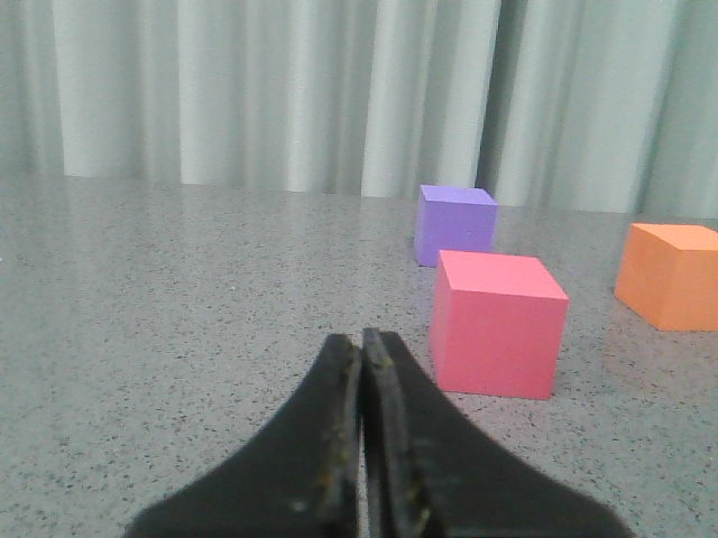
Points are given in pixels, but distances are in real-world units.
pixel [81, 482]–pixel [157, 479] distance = 1.1 inches
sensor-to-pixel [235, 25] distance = 26.1 inches
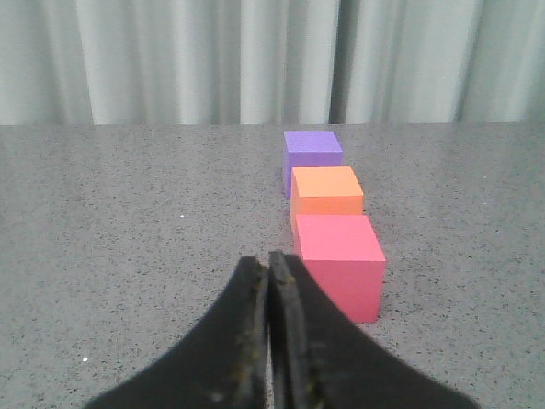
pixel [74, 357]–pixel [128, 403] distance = 11.8 inches
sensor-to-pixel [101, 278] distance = 15.4 inches
